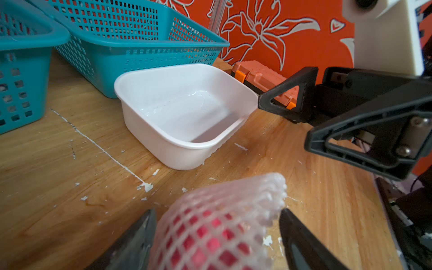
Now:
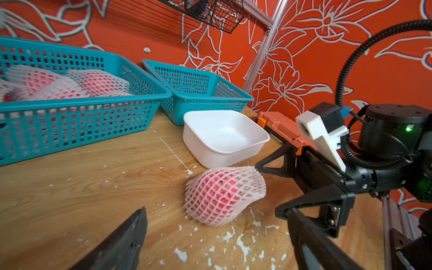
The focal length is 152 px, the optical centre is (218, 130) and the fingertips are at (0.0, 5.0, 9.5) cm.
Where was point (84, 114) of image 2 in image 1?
out of view
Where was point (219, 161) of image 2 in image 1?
[195, 158]
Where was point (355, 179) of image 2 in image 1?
out of view
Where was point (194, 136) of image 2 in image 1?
[143, 123]
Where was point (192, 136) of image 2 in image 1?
[140, 122]
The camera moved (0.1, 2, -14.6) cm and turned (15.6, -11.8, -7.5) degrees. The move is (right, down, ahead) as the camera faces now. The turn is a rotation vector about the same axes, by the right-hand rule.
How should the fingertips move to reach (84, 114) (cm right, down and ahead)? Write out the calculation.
Same point in image 1: out of view, so can't triangulate
Depth by eye: about 24.1 cm
Right of the camera: about -21.5 cm
Down from the camera: about -2.4 cm
Offset = (right, down, depth) - fingertips = (-21.5, -2.4, 24.1) - (0.0, 5.0, 9.5) = (-21.5, -7.4, 14.6) cm
Between the fingers? no
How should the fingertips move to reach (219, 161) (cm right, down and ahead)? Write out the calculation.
Same point in image 1: (195, 158)
Lens distortion: small
With the camera's turn undone = (195, 158) rotated by (-15.6, 11.8, 7.5) degrees = (219, 202)
Disparity in y = 202 - 161 = 41 px
Pixels from centre = 202 - 130 = 72 px
Depth = (focal length * move down - pixels from centre * move ahead) / disparity = (152 * 2 - 72 * (-14.6)) / 41 = (304 - (-1051.2)) / 41 = 1355.2 / 41 = 33.1 cm
Right of the camera: about 0.3 cm
Down from the camera: about 6.4 cm
Offset = (right, down, depth) - fingertips = (0.3, 6.4, 33.1) - (0.0, 5.0, 9.5) = (0.3, 1.4, 23.6) cm
Between the fingers? no
